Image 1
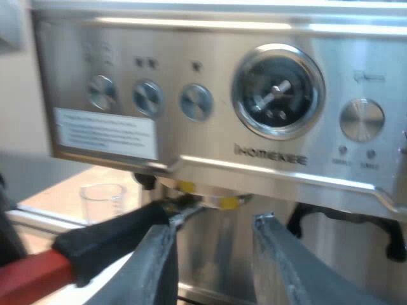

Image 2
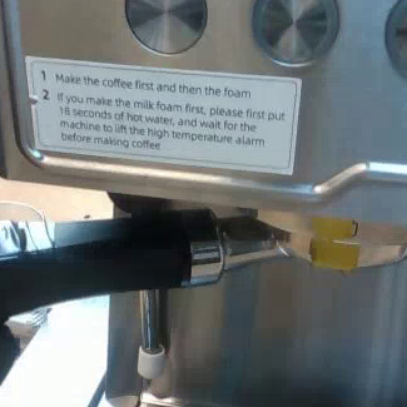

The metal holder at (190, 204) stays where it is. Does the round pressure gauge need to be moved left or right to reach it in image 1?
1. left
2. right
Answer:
1. left
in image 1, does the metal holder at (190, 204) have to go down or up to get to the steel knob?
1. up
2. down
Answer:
1. up
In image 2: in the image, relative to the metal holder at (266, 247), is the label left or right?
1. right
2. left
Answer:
2. left
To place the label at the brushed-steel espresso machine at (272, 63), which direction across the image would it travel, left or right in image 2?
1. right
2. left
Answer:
1. right
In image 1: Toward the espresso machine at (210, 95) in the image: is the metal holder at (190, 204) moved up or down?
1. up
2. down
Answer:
1. up
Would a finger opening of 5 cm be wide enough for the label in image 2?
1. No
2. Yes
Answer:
2. Yes
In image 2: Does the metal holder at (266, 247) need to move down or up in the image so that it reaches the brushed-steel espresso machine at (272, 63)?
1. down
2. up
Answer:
2. up
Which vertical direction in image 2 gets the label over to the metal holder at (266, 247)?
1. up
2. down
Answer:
2. down
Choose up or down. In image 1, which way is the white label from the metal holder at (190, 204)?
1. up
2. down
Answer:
1. up
